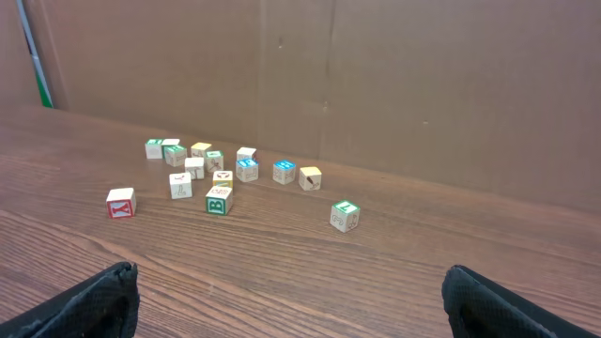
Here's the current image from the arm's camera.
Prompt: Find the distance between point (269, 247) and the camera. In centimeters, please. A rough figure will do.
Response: 39

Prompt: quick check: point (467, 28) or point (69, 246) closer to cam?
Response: point (69, 246)

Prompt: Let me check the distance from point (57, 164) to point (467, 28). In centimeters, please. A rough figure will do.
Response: 75

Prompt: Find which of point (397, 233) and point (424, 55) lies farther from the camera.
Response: point (424, 55)

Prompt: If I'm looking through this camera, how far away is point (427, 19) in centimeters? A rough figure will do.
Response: 50

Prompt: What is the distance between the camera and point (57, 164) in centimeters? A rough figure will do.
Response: 55

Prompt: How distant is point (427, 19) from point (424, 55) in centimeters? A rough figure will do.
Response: 6

